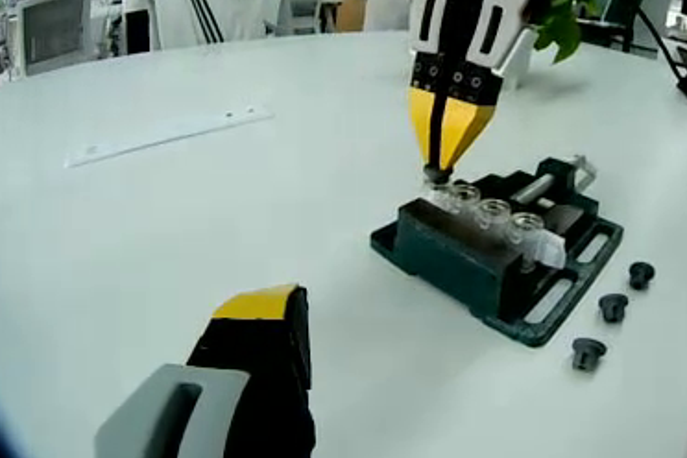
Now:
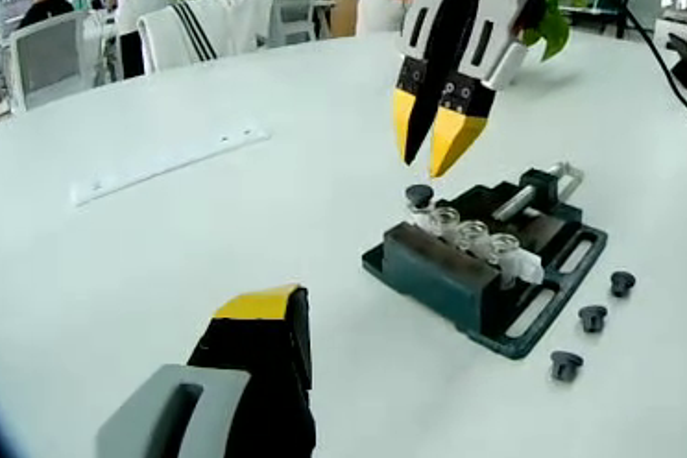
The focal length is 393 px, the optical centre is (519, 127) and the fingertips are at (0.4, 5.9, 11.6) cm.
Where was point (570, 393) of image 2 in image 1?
[590, 382]
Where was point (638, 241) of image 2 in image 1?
[653, 235]
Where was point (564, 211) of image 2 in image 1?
[581, 202]
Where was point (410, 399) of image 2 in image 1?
[418, 383]
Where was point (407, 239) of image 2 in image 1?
[423, 214]
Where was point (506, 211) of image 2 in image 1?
[525, 195]
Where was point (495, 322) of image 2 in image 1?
[513, 307]
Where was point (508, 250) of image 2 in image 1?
[532, 229]
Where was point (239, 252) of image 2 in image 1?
[238, 225]
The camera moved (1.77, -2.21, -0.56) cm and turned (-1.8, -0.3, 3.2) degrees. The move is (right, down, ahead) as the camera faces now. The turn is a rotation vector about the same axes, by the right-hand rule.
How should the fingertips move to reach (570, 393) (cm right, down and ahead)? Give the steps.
Same point in image 1: (590, 382)
Lens distortion: too large to triangulate
Depth by eye ≈ 18.0 cm
Right of the camera ≈ 2.9 cm
Down from the camera ≈ 14.8 cm
Offset = (right, down, depth) − fingertips = (2.9, 14.8, 18.0) − (0.4, 5.9, 11.6) = (2.5, 8.9, 6.4) cm
Between the fingers? no
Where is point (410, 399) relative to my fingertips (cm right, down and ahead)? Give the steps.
Same point in image 1: (418, 383)
Lens distortion: too large to triangulate
Depth by eye ≈ 16.5 cm
Right of the camera ≈ -5.8 cm
Down from the camera ≈ 14.4 cm
Offset = (right, down, depth) − fingertips = (-5.8, 14.4, 16.5) − (0.4, 5.9, 11.6) = (-6.2, 8.5, 4.9) cm
Between the fingers? no
